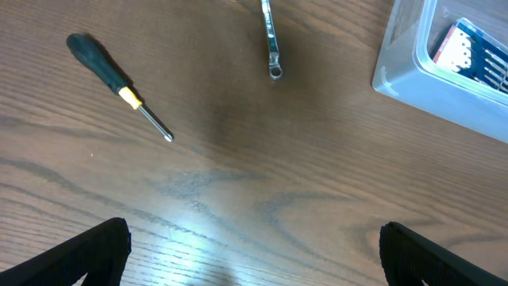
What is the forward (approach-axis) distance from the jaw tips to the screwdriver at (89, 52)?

Roughly 20.6cm.

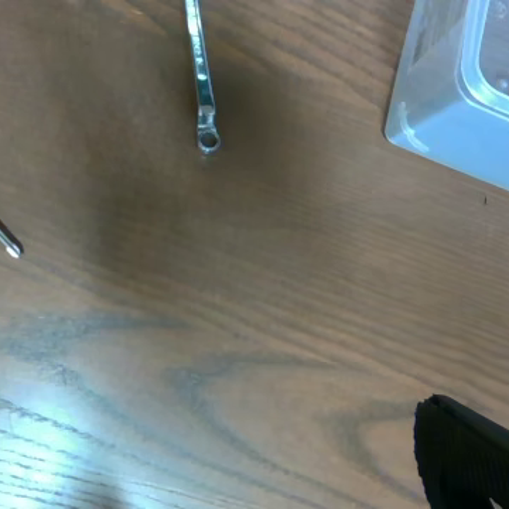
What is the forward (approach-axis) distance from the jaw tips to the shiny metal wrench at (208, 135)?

Roughly 23.5cm.

